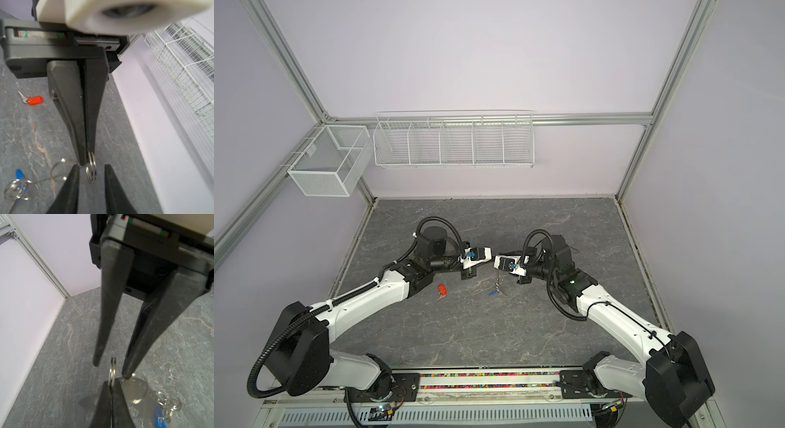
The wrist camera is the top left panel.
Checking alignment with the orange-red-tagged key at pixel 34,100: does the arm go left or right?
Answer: left
